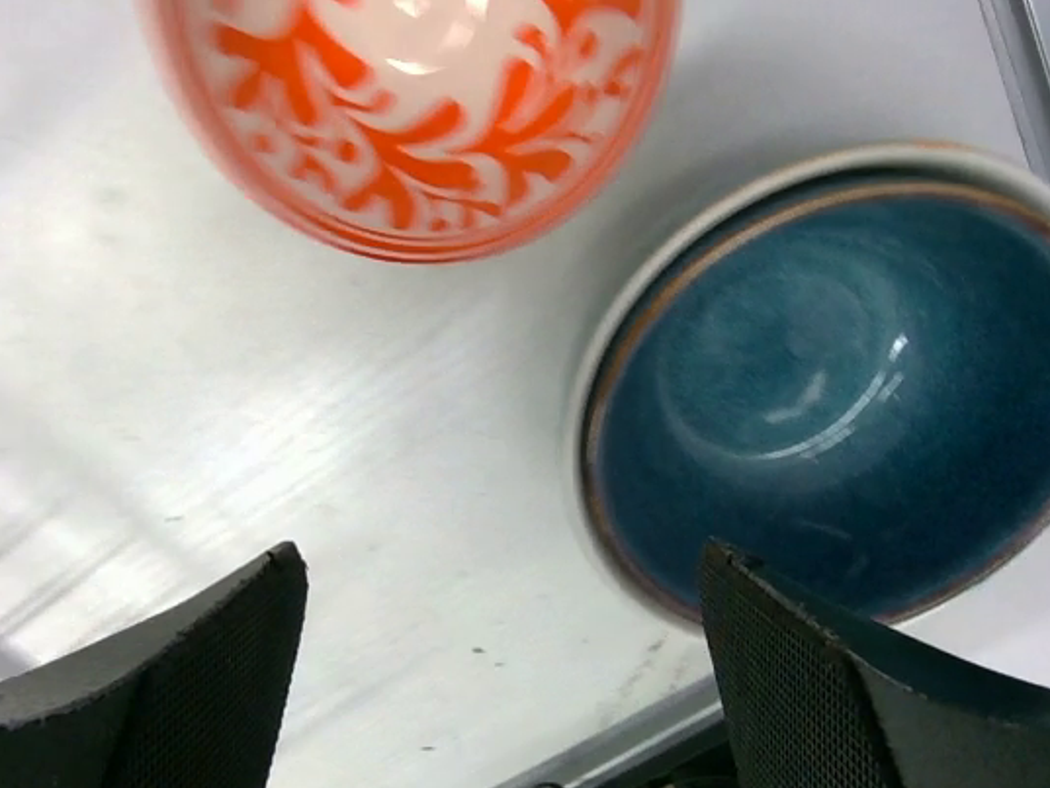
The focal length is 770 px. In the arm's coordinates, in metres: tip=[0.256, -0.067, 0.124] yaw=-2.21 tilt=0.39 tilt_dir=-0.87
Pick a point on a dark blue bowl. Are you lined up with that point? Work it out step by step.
Dark blue bowl: pixel (847, 376)
Spot straight below the gripper: (471, 323)
Error right in the image ≈ 0.127 m
Error up in the image ≈ -0.017 m
Image right, in the arm's axes = (cos(yaw), sin(yaw)) = (cos(-2.21), sin(-2.21)) = (-0.597, -0.803)
Image up, in the arm's axes = (-sin(yaw), cos(yaw)) = (0.803, -0.597)
Move = error right × image right + error up × image up = 0.127 × (-0.597, -0.803) + (-0.017) × (0.803, -0.597) = (-0.089, -0.092) m
New position = tip + move = (0.256, -0.067) + (-0.089, -0.092) = (0.167, -0.159) m
Distance to move = √((-0.089)² + (-0.092)²) = 0.128 m
Lined up (within 0.02 m)? 0.128 ≥ 0.02, so no
